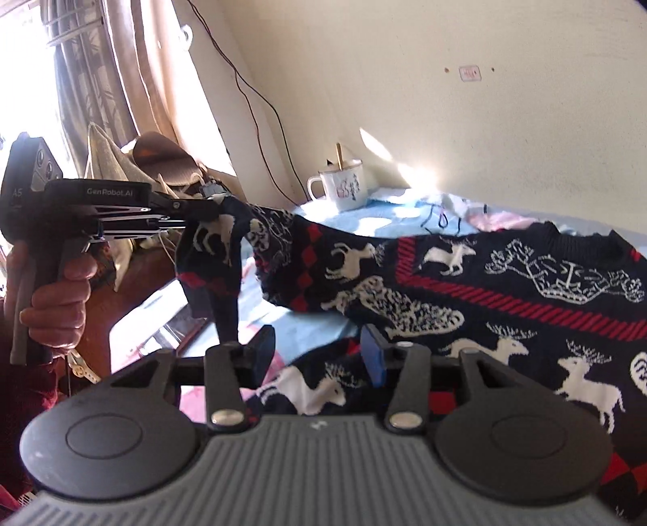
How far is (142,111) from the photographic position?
85.3 centimetres

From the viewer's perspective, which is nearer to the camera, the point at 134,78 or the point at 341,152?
the point at 341,152

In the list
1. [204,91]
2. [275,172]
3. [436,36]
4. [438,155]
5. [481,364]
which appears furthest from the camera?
[275,172]

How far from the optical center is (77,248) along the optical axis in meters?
0.169

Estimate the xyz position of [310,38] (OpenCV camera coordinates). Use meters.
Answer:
(-0.025, -0.448, 0.465)

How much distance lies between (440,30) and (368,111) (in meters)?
0.210

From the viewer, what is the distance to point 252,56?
0.617 meters

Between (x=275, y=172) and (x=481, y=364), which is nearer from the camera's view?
(x=481, y=364)

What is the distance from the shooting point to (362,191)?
1.911ft

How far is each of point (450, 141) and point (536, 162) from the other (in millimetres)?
138

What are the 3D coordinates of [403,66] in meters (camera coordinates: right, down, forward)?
(0.123, -0.307, 0.377)

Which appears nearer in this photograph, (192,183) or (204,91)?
(204,91)

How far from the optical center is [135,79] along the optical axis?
80.6 cm

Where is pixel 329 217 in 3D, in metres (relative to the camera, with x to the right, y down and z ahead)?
(0.012, -0.095, 0.587)

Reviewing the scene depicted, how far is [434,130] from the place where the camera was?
1.323 feet

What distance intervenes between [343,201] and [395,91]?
0.236 meters

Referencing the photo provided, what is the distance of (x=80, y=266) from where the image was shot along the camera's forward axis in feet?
0.563

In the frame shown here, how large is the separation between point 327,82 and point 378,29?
0.169 m

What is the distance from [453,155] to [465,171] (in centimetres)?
3.1

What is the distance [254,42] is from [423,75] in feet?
1.577

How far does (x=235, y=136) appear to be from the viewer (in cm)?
71.4

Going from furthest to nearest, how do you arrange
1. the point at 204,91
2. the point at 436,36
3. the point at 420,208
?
the point at 204,91 > the point at 420,208 > the point at 436,36

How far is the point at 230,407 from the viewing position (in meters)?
0.060
